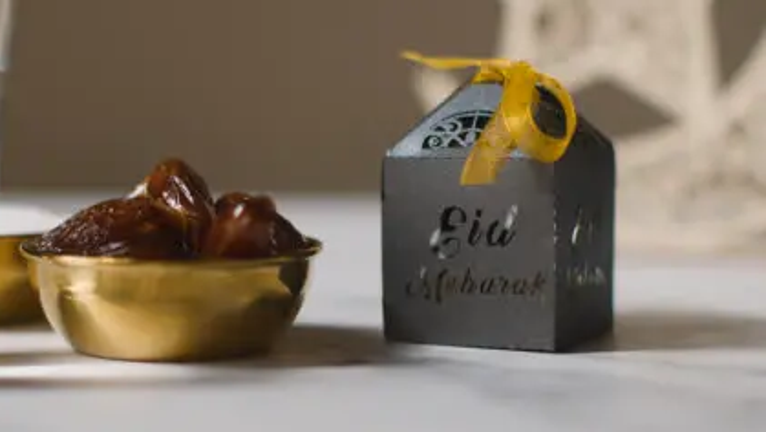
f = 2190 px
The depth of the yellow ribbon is 62.1 centimetres.
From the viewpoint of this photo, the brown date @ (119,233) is 60.3 centimetres away.
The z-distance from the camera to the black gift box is 62.7 centimetres.
